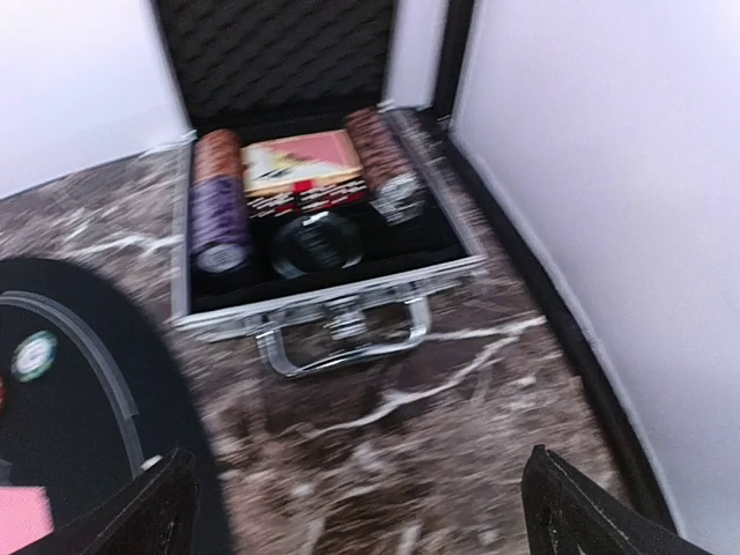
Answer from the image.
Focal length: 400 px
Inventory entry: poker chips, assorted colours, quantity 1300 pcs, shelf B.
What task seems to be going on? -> Packing or unpacking a poker set
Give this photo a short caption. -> Open poker case on a dark marble surface
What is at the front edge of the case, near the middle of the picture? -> It is a silver carrying handle.
Side of the open silver case at (337, 303) with respect to the end effector: left or right? -> Left.
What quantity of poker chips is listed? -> 1300 pcs
depth from camera for the open silver case at (337, 303)
I need it in inches. -> 9.5 inches.
